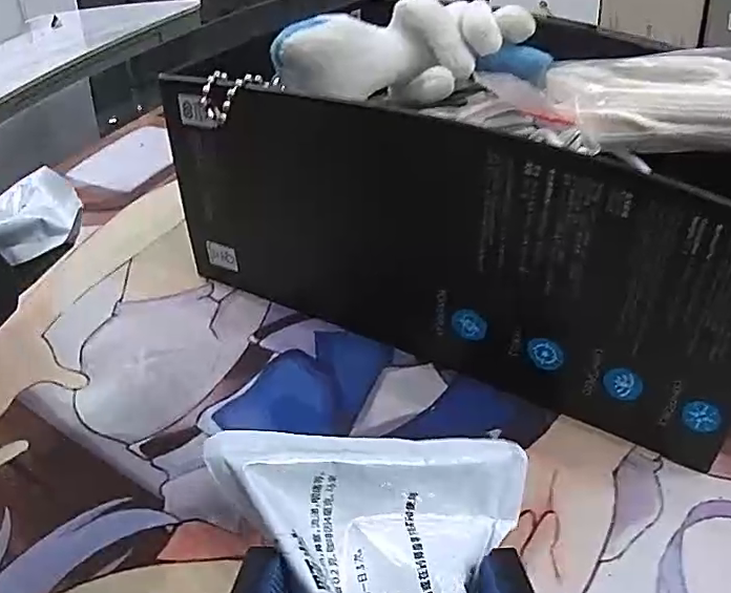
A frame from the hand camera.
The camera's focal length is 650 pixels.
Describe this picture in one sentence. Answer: A white packet with dark printed text is at the bottom of the view, in front of an open black box filled with various items, including a white and blue plush-looking object, on a surface covered in colorful illustrated artwork.
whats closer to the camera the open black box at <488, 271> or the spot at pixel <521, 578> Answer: That's the spot at pixel <521, 578>.
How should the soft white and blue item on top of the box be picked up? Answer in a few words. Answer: Grasp its body with a gentle squeeze.
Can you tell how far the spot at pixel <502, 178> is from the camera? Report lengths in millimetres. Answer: 141 mm or so.
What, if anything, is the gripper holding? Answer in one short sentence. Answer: It is holding a white packet with dark printed text.
